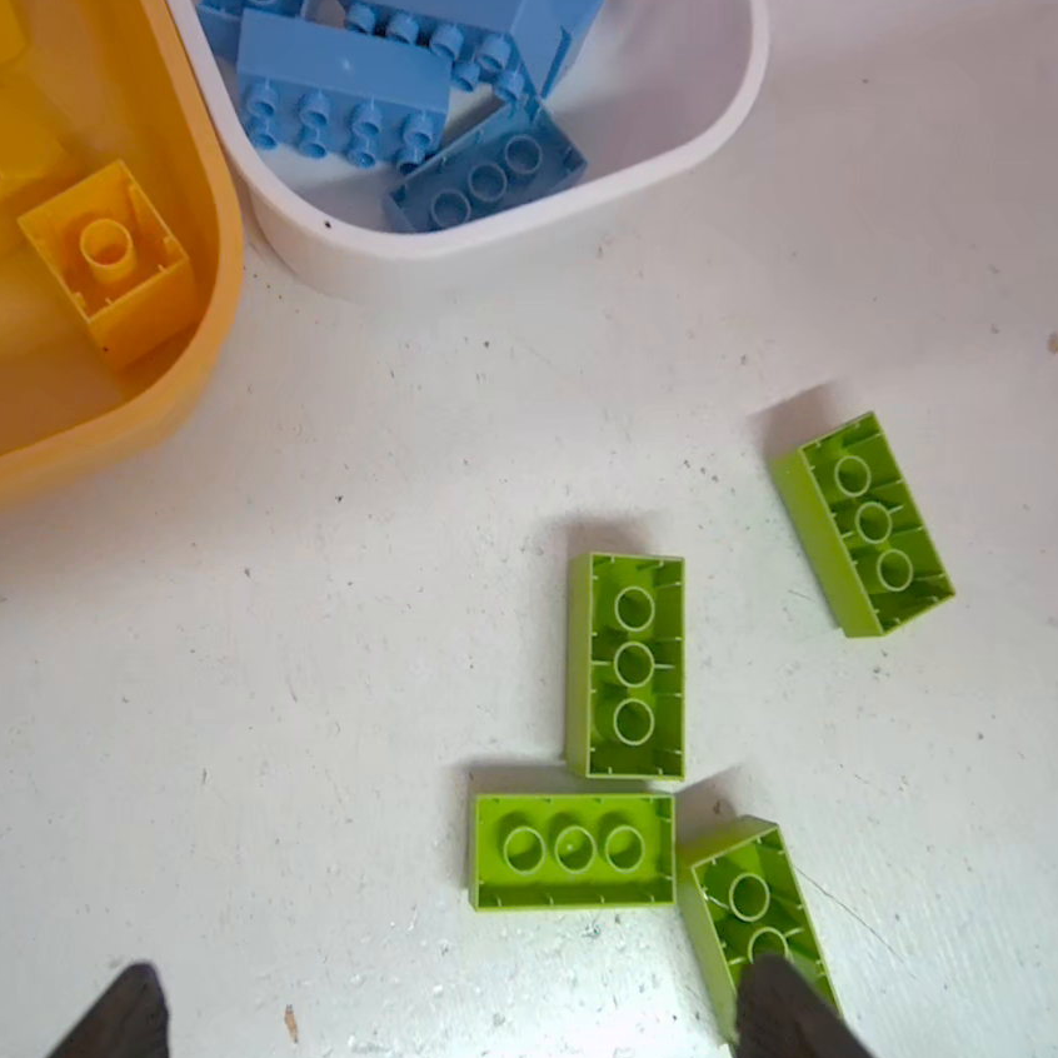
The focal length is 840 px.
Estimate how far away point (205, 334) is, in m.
0.20
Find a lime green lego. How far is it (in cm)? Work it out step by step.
Location: (739, 901)
Endpoints: (694, 945), (806, 906)
Size in the image = sqrt((806 - 694)**2 + (945 - 906)**2) = 119 px
Physical size ~ 3.8 cm
Distance from the camera = focal length * physical size / size in the image = 840 * 3.8 / 119 = 26.8 cm
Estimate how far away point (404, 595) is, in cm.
26.9
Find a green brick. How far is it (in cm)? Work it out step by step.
Location: (848, 504)
Endpoints: (807, 554), (916, 506)
Size in the image = sqrt((916 - 807)**2 + (554 - 506)**2) = 119 px
Physical size ~ 3.9 cm
Distance from the camera = focal length * physical size / size in the image = 840 * 3.9 / 119 = 27.5 cm
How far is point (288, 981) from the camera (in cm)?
24.9
